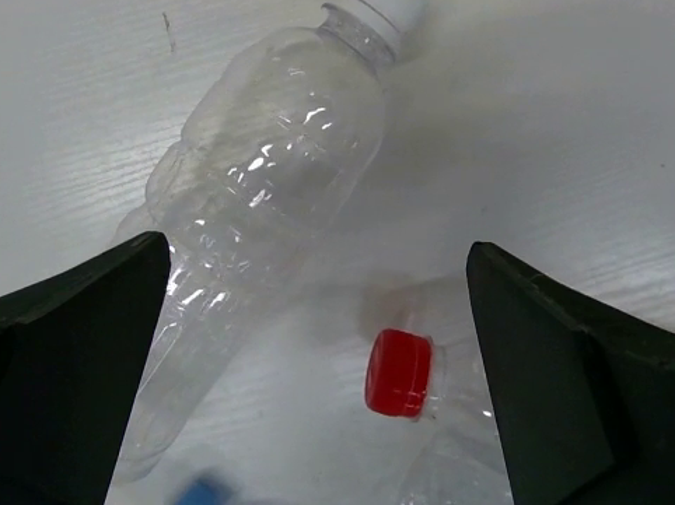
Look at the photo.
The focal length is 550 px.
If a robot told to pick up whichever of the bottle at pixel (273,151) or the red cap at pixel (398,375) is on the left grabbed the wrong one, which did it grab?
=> the red cap
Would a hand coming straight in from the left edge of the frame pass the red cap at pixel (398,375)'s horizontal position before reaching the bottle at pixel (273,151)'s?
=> no
